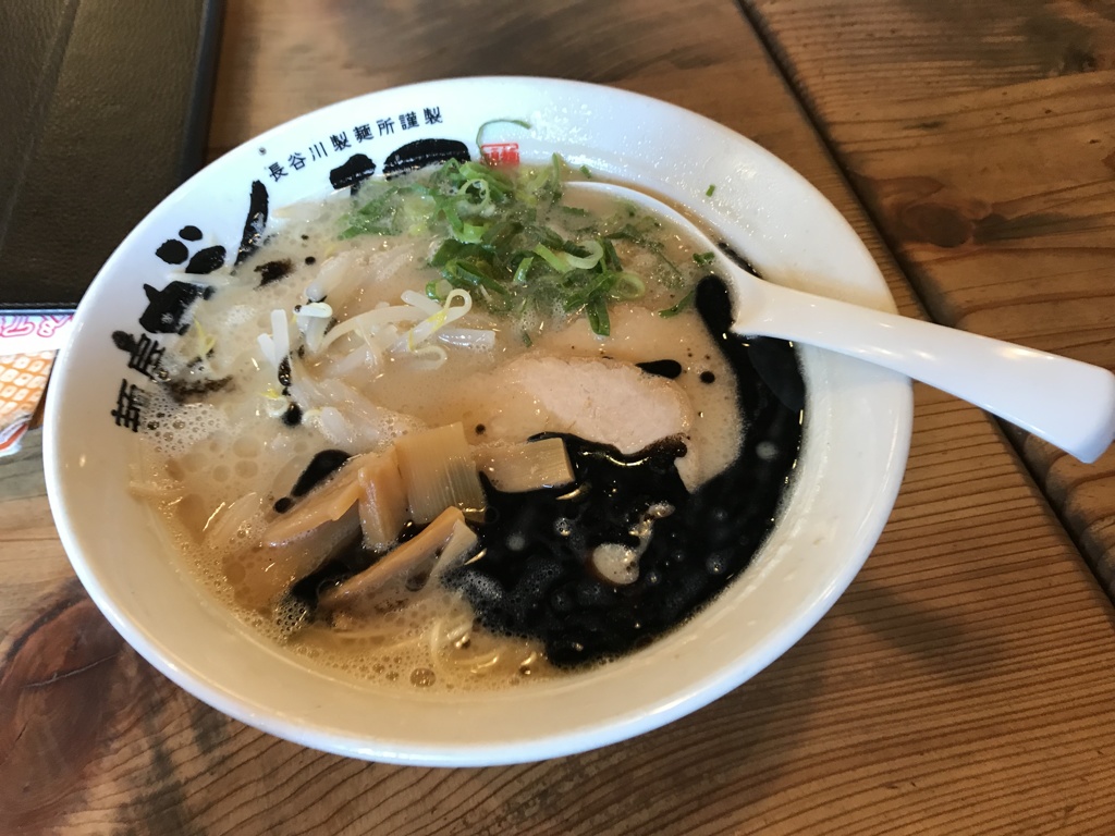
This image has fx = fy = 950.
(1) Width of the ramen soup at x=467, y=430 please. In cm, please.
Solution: 17.5 cm.
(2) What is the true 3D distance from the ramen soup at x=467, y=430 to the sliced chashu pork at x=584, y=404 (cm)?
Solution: 3.2 cm.
